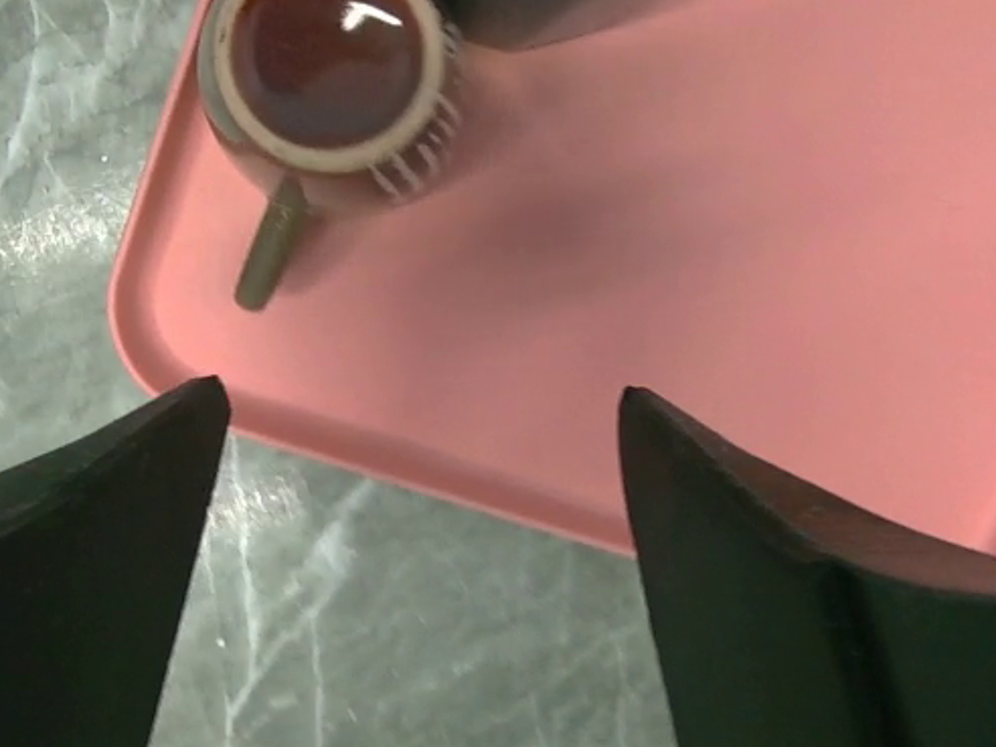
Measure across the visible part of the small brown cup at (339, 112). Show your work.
Physical span ≈ 4.7 cm
Opposite edges: (216, 134), (455, 93)
Span in pixels = √((455 − 216)² + (134 − 93)²) = 242 px
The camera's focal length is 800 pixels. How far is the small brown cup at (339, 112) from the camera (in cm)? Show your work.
Depth = focal length × physical span / span in pixels = 800 × 4.7 / 242 = 15.5 cm
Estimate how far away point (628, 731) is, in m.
0.274
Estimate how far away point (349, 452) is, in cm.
24.1
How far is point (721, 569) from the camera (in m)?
0.092
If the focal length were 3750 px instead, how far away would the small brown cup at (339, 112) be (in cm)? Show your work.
Depth = focal length × physical span / span in pixels = 3750 × 4.7 / 242 = 72.8 cm
